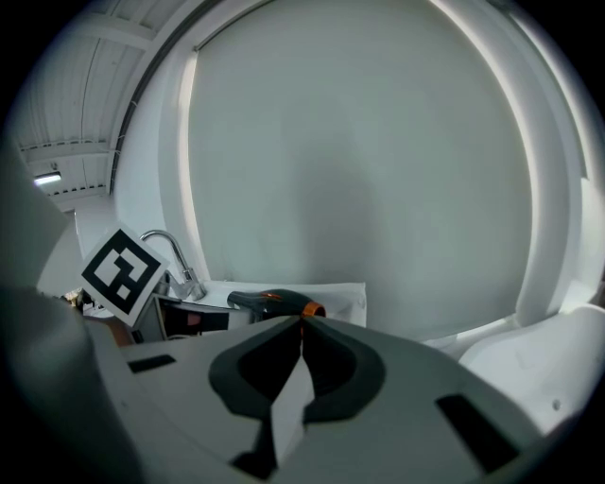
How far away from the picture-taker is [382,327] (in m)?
0.437

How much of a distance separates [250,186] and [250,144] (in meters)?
0.158

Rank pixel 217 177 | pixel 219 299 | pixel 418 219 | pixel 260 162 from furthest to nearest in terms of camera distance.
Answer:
pixel 217 177 > pixel 260 162 > pixel 219 299 > pixel 418 219

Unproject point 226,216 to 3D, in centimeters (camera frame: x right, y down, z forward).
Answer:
(-31.9, -11.1, 54.5)

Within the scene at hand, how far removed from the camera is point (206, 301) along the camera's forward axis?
16.03 inches

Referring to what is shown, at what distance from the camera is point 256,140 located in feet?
1.386

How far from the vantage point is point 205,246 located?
0.641 metres

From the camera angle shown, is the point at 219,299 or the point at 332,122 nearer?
the point at 332,122

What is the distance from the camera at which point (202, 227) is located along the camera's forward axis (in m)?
0.617

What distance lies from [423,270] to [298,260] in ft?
1.320

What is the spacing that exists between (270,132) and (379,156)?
0.350 meters

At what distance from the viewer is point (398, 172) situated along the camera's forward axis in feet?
1.044

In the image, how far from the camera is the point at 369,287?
42.2 cm

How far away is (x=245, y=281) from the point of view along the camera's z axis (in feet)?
1.957

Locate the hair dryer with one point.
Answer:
(274,302)

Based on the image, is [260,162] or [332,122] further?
[260,162]

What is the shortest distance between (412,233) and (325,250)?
0.858 feet

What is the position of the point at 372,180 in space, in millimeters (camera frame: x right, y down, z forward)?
(189, -173, 346)
